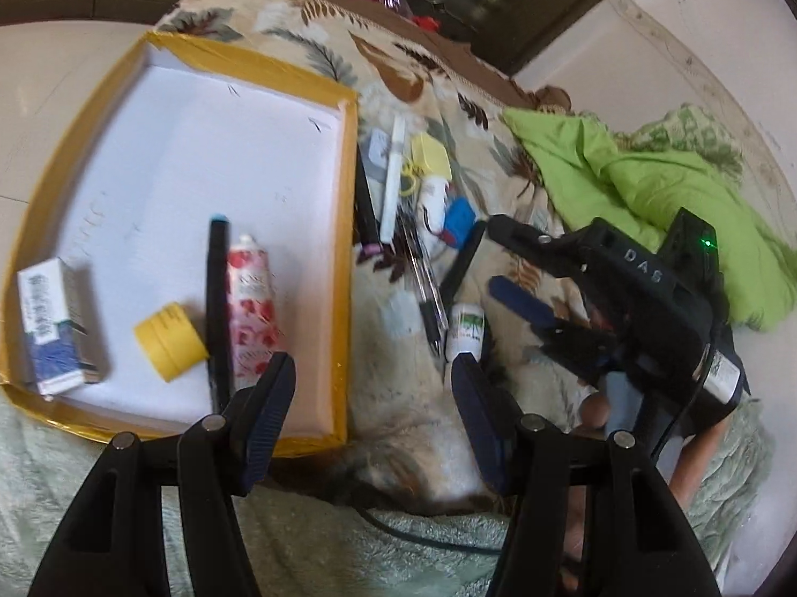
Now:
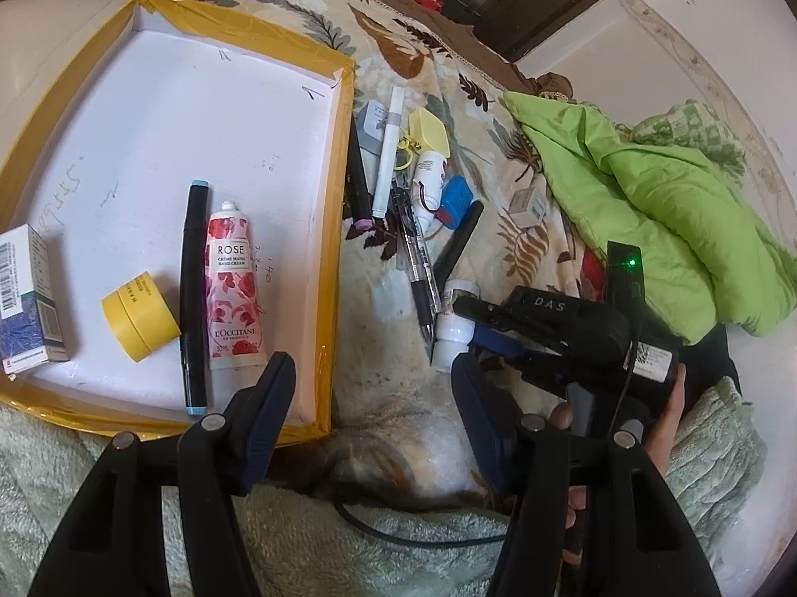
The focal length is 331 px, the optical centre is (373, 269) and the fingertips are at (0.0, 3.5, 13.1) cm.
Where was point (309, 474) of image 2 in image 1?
[330, 482]
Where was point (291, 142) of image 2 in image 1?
[301, 174]
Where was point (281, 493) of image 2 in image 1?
[303, 499]
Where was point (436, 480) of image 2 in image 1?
[448, 485]
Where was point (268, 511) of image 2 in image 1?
[291, 515]
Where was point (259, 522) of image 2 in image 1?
[283, 525]
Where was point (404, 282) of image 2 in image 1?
[412, 301]
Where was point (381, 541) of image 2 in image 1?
[395, 541]
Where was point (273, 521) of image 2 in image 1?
[295, 524]
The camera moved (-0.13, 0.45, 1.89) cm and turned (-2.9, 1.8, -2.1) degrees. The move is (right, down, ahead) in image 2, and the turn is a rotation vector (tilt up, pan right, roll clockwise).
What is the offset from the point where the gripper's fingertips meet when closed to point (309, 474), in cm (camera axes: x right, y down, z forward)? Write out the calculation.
Match in image 1: (330, 482)
Lens distortion: too large to triangulate
Depth ≈ 17.6 cm
Right of the camera ≈ -4.0 cm
Down from the camera ≈ 12.8 cm
Offset = (right, down, depth) - fingertips = (-4.0, 12.8, 17.6) - (0.0, 3.5, 13.1) = (-4.0, 9.3, 4.5) cm
Between the fingers? no
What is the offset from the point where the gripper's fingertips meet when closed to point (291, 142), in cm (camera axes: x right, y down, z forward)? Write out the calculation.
Match in image 1: (301, 174)
Lens distortion: too large to triangulate
Depth ≈ 25.0 cm
Right of the camera ≈ -6.7 cm
Down from the camera ≈ -10.5 cm
Offset = (right, down, depth) - fingertips = (-6.7, -10.5, 25.0) - (0.0, 3.5, 13.1) = (-6.7, -14.0, 11.9) cm
Between the fingers? no
